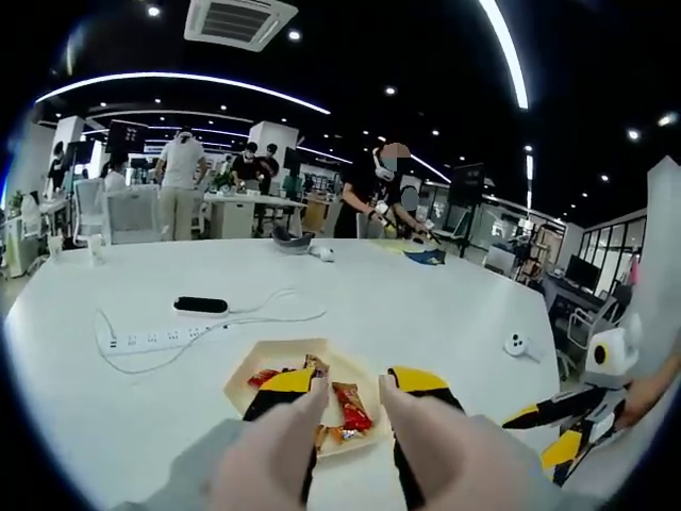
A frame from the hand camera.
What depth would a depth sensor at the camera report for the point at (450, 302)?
0.69 m.

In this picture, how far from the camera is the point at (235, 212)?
2.42 m.

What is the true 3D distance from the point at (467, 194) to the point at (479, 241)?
4.58 m.

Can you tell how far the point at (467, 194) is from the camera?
1.62 m.

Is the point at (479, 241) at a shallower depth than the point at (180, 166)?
No.

